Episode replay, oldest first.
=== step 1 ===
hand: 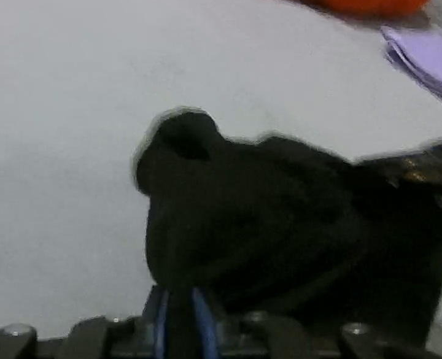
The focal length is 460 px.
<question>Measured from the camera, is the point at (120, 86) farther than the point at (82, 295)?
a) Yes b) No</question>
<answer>a</answer>
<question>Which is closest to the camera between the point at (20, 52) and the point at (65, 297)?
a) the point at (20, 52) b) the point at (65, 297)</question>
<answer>b</answer>
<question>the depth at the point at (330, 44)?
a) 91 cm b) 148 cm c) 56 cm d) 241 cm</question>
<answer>c</answer>
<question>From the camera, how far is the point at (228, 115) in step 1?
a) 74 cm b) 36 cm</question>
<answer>b</answer>
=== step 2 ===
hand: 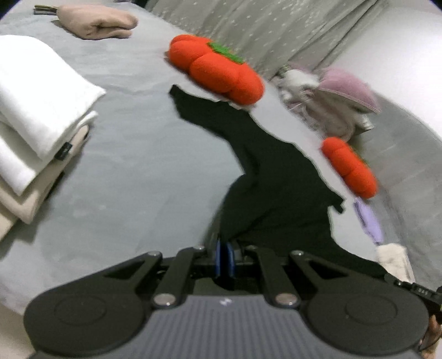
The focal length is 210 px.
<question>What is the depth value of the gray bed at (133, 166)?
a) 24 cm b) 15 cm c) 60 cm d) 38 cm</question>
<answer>a</answer>
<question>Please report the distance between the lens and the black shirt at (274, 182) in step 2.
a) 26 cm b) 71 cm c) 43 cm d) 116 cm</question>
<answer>c</answer>
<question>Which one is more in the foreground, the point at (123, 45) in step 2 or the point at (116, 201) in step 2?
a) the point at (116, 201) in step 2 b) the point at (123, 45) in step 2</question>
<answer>a</answer>
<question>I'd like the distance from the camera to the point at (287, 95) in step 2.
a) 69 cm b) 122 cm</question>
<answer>b</answer>
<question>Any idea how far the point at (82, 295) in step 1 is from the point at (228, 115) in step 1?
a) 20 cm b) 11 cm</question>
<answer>a</answer>
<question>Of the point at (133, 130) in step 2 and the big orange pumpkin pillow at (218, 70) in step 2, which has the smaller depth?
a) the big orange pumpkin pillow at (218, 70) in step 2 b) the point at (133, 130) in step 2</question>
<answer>b</answer>
